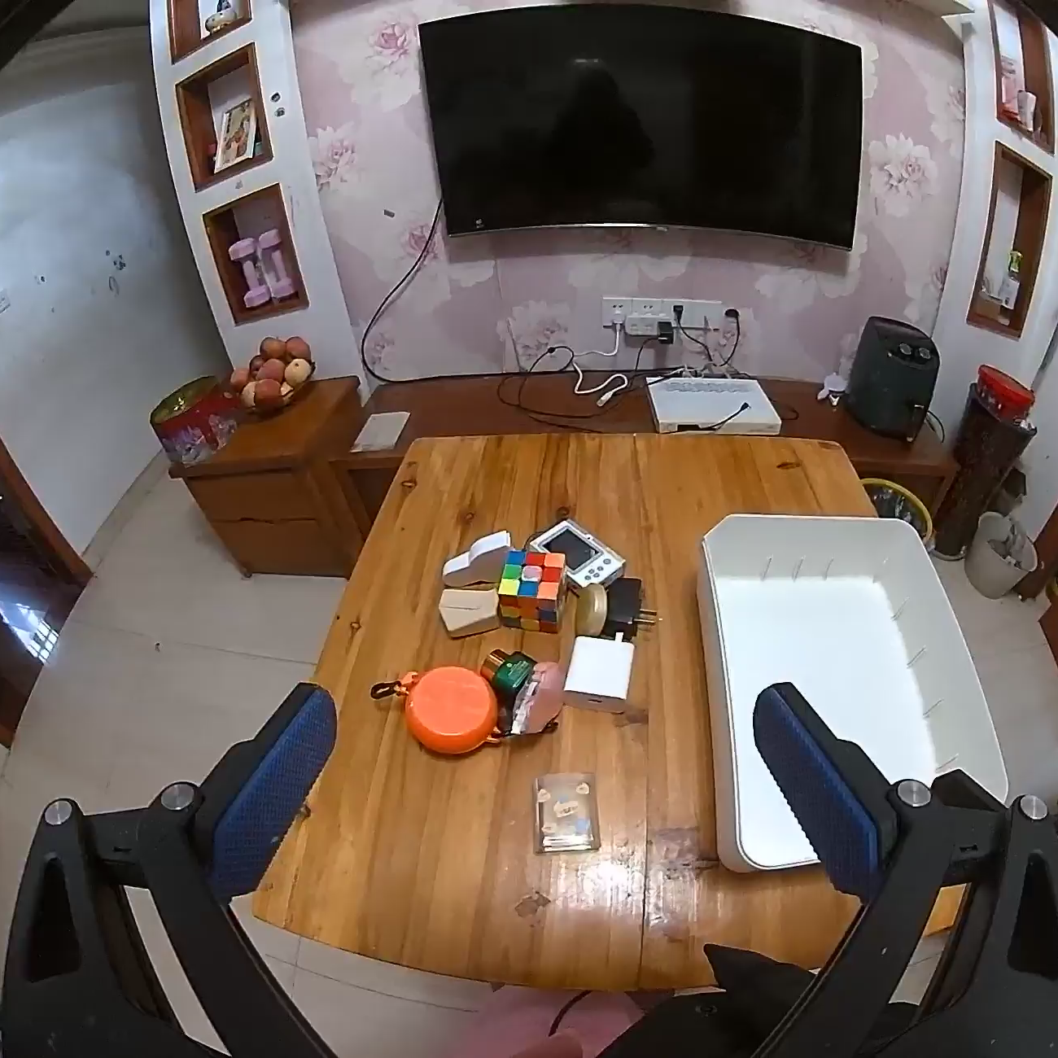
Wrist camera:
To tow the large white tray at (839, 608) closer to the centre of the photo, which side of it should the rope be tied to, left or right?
left
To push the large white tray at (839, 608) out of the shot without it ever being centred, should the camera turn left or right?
left
